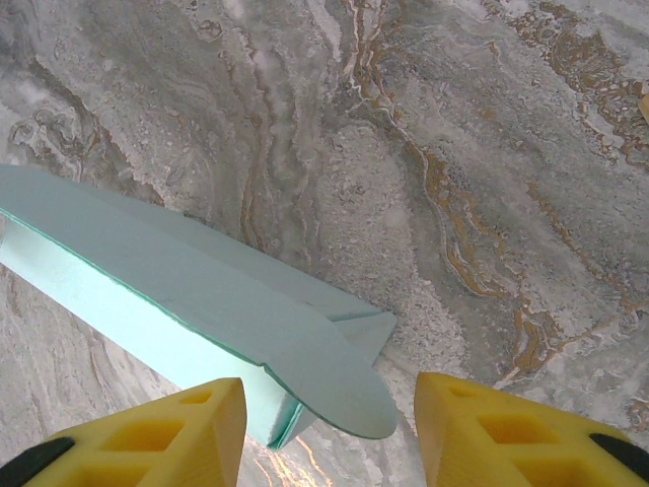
1. i need the depth for the surface at [234, 459]
Answer in centimeters. No need to be exact. Just the number.
9
2. the camera and the surface at [359, 158] less than 40 centimetres apart? Yes or no?
Yes.
3. What depth does the camera see the surface at [435, 62] at (centimeters)? No need to be exact. Just the number.
23
